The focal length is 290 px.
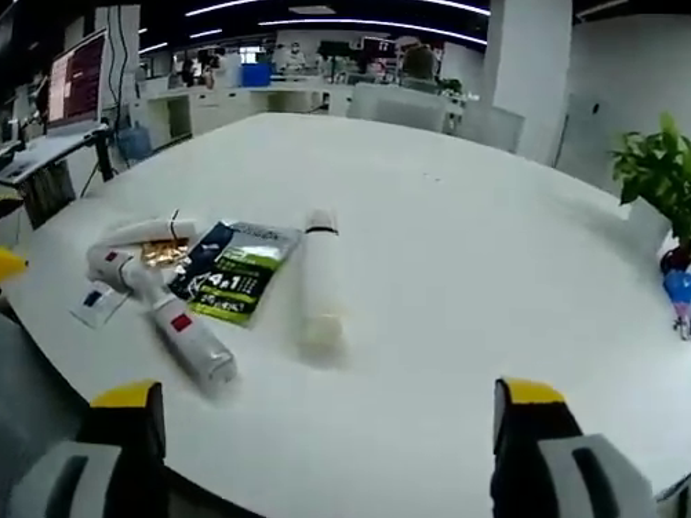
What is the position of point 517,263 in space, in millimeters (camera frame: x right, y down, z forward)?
(240, 7, 354)

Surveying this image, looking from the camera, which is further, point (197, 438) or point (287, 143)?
point (287, 143)

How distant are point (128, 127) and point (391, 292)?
392.1cm

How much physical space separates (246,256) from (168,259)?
9.7 centimetres

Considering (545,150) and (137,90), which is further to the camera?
(137,90)

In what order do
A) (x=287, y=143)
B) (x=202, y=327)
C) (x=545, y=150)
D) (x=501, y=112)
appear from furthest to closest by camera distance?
(x=545, y=150), (x=501, y=112), (x=287, y=143), (x=202, y=327)

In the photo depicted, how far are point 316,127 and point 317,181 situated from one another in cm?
48.5

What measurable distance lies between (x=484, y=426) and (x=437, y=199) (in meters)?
0.40

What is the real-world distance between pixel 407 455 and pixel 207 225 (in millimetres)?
357

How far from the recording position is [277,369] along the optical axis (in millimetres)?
210

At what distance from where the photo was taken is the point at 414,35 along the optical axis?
422.4 cm

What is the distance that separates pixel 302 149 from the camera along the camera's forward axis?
2.182 feet

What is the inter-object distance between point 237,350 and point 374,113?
125.9 cm

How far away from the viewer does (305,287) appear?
9.34 inches

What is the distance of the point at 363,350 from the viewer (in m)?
0.23

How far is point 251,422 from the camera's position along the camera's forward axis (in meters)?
0.17

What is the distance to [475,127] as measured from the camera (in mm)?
1584

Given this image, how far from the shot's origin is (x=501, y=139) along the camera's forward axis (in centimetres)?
155.0

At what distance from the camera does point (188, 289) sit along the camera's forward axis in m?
0.26

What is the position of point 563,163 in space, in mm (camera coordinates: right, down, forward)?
(2370, -1013, 2360)

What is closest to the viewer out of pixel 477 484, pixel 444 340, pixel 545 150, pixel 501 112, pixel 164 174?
pixel 477 484

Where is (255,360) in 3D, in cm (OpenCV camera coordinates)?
(-7.1, 8.1, 21.4)

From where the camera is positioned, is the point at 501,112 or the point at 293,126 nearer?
the point at 293,126
